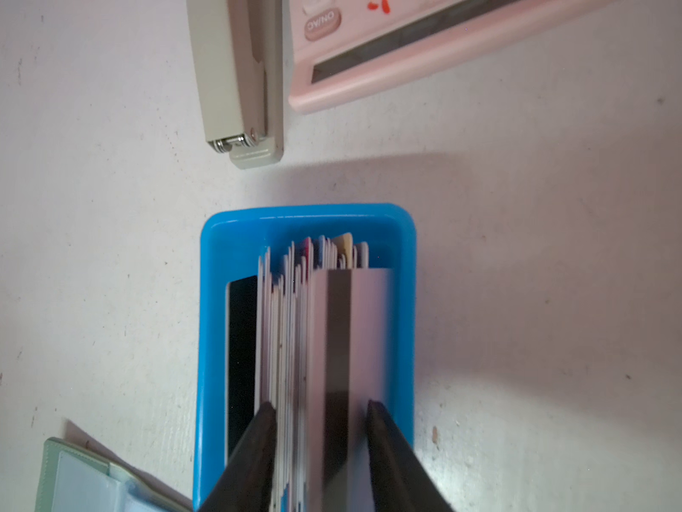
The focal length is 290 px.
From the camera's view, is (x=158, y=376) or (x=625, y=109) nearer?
(x=625, y=109)

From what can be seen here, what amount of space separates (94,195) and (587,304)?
30.6 cm

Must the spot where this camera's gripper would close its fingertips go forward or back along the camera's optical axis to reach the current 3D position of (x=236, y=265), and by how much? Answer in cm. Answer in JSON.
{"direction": "forward", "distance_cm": 3.6}

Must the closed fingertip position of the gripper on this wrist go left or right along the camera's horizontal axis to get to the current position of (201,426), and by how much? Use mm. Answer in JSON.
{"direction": "left", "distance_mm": 50}

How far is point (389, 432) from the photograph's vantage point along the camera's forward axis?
0.08 meters

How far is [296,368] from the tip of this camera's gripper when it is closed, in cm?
1.6

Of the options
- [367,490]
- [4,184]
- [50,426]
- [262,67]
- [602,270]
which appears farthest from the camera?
[4,184]

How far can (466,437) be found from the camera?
13.4 cm

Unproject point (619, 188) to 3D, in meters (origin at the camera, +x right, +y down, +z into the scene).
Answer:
(0.109, -0.025, 0.123)

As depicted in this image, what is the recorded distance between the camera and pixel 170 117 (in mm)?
187

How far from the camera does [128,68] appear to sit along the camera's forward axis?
0.20 m

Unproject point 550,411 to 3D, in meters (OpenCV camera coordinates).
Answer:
(0.086, 0.060, 0.126)

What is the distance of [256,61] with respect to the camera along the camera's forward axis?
14.8 cm

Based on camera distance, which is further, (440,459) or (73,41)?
(73,41)

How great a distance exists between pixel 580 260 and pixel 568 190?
2.8 cm

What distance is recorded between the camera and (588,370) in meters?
0.12

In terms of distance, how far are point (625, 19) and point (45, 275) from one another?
0.38 meters

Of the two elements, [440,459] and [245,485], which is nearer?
[245,485]

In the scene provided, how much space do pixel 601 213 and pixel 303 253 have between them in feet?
0.39

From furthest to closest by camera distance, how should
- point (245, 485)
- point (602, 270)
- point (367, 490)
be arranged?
point (602, 270) > point (367, 490) > point (245, 485)

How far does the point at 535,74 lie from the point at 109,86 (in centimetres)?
27.6

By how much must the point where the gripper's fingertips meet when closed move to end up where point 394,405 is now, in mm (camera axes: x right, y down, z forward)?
(27, -3, 6)

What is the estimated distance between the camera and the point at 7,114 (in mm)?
242

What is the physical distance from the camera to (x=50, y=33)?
0.750 feet

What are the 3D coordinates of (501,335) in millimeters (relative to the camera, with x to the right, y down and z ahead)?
(69, 33, 132)

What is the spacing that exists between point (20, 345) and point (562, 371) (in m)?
0.38

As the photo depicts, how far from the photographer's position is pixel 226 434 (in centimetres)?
11.0
